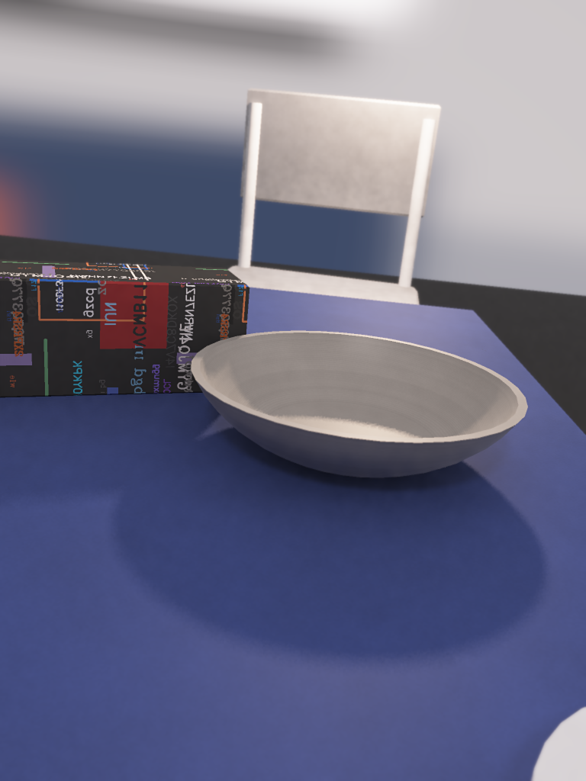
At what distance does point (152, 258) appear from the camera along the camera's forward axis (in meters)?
4.302

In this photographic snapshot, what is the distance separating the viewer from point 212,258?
455.0 centimetres

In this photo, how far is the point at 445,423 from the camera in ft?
0.848

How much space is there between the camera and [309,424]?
253mm

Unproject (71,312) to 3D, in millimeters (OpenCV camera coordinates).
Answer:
(-82, -29, 257)

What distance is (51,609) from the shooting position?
0.150 meters

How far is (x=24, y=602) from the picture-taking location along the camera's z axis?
151 mm

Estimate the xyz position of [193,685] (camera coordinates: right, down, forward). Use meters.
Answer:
(-0.019, 0.057, 0.133)

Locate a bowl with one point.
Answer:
[356,400]

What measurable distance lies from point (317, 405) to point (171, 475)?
7.8 cm

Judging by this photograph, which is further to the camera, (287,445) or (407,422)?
(407,422)

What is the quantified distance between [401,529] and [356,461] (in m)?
0.023

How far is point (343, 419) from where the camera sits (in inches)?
10.30

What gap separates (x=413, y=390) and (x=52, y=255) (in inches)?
164.23

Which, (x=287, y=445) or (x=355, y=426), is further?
(x=355, y=426)

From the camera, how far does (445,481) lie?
8.98 inches

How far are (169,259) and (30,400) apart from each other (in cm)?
421.2

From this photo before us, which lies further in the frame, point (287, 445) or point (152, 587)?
point (287, 445)
